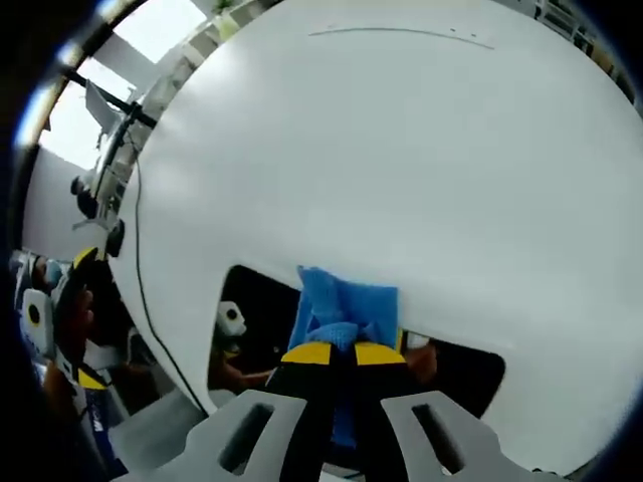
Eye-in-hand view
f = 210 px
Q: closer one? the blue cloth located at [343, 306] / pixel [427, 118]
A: the blue cloth located at [343, 306]
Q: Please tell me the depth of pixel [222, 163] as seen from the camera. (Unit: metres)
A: 0.204 m
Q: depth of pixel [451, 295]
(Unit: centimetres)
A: 11.9 cm
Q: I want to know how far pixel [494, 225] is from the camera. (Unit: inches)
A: 4.6 in
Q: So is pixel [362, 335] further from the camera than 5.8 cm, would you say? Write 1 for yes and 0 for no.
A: 1
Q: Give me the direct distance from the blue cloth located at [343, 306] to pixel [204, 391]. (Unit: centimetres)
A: 20.2 cm
